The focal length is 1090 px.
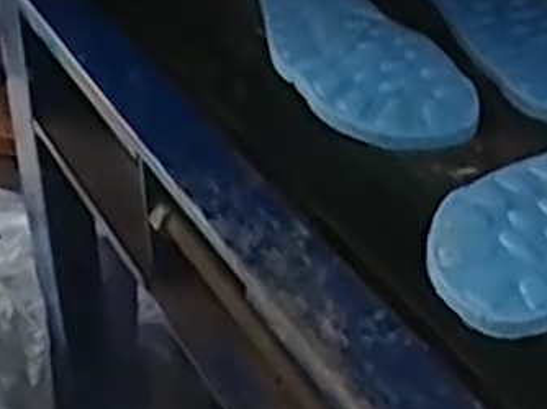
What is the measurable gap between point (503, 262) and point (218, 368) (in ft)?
0.523

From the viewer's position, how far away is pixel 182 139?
52.9 centimetres

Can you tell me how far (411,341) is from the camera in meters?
0.415

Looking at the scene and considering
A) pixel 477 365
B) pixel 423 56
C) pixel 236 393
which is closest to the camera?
pixel 477 365

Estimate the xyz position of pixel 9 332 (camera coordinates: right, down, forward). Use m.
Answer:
(-0.207, 0.100, 0.842)

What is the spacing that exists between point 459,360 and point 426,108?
6.67 inches

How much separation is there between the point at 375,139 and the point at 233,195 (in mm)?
84

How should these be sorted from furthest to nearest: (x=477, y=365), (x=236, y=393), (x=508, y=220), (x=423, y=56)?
(x=423, y=56)
(x=236, y=393)
(x=508, y=220)
(x=477, y=365)

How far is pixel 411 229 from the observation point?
470 mm

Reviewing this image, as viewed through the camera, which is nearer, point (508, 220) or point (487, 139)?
point (508, 220)

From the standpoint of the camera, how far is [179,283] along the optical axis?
0.563 meters

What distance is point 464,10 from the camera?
2.084 ft

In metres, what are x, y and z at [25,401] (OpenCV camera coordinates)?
(-0.194, 0.154, 0.844)

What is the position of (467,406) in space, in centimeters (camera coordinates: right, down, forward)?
(6.8, 7.1, 38.6)

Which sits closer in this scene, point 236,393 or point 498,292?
point 498,292

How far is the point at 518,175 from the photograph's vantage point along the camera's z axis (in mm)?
495

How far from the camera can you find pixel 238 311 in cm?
49.8

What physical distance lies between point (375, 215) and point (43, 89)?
0.308m

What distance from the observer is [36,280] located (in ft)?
2.813

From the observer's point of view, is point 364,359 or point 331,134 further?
point 331,134

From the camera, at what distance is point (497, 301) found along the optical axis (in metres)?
0.427

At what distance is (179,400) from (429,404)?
686 millimetres

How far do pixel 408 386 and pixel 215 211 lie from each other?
12.7 centimetres
